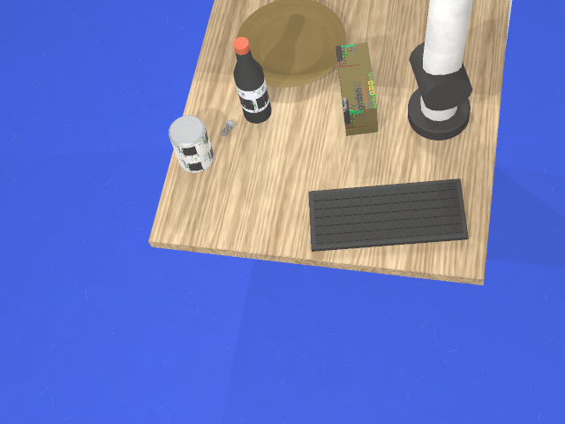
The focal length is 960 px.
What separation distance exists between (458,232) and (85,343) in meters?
1.43

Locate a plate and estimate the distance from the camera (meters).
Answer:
(294, 41), 2.111 meters

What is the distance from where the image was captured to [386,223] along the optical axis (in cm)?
185.4

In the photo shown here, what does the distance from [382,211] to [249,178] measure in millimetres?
286

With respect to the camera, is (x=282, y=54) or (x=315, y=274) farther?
(x=315, y=274)

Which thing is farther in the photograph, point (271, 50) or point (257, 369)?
point (257, 369)

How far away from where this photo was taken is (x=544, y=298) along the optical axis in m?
2.76

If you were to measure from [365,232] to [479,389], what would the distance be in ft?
3.28

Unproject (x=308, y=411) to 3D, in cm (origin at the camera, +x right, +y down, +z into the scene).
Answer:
(7.3, 55.7, 268.1)

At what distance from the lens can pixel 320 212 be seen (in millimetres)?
1883

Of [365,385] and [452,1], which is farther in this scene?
[365,385]

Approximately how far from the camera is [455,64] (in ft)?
5.84

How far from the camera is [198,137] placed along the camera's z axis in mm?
1889

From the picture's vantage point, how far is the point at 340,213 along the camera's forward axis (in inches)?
73.89

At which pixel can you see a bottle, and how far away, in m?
(251, 84), 1.902 m

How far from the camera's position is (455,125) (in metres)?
1.92

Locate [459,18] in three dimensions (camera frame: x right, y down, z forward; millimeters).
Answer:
(307, -335, 1663)

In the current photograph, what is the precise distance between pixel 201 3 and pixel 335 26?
1.45 meters

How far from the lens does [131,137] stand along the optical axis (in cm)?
319.9
